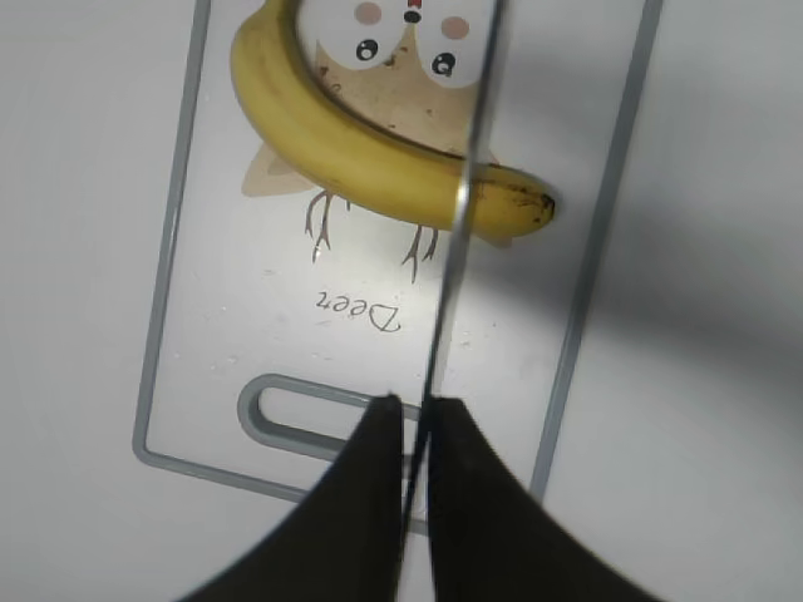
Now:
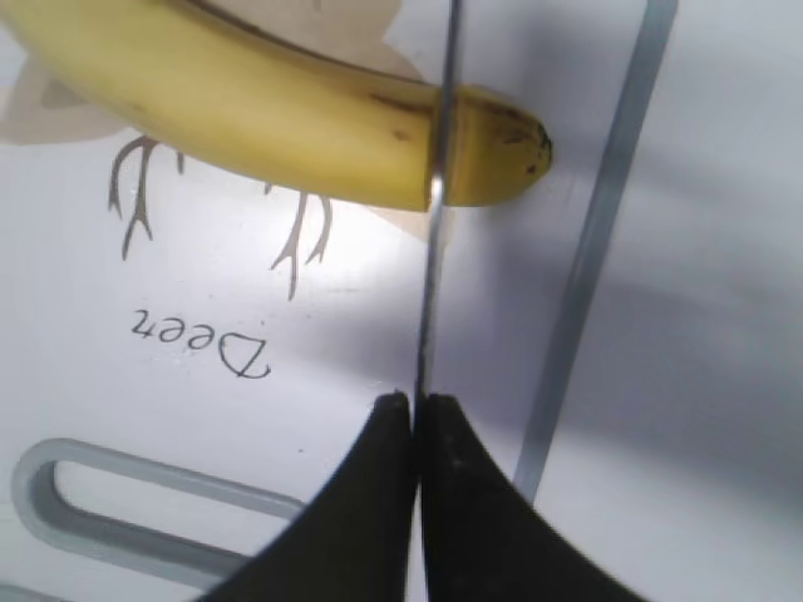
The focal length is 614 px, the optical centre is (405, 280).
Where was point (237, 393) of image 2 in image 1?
[380, 341]
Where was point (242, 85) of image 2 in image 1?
[401, 165]
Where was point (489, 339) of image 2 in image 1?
[534, 303]
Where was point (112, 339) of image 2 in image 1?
[304, 310]
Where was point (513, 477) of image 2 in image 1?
[551, 389]
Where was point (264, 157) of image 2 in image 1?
[412, 201]
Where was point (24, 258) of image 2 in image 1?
[253, 263]
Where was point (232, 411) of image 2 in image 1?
[376, 353]
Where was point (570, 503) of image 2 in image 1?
[586, 406]
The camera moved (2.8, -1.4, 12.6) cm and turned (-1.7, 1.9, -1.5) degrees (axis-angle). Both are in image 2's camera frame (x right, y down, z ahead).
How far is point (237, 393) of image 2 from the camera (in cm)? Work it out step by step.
Match in image 1: (380, 341)
Lens distortion: small
Without the rotation = (380, 341) rotated by (1.7, -1.9, 1.5) degrees = (358, 322)
Disparity in x = 358 - 237 = 121 px
Pixels from centre = 358 - 405 = -47 px
Depth = (focal length * move right - pixels from centre * move ahead) / disparity = (614 * 2.8 - (-47) * 12.6) / 121 = (1719.2 - (-592.2)) / 121 = 2311.4 / 121 = 19.1 cm
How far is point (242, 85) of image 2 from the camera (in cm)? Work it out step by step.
Match in image 1: (401, 165)
Lens distortion: small
Without the rotation = (401, 165) rotated by (1.7, -1.9, 1.5) degrees = (384, 146)
Disparity in x = 384 - 242 = 142 px
Pixels from centre = 384 - 405 = -21 px
Depth = (focal length * move right - pixels from centre * move ahead) / disparity = (614 * 2.8 - (-21) * 12.6) / 142 = (1719.2 - (-264.6)) / 142 = 1983.8 / 142 = 14.0 cm
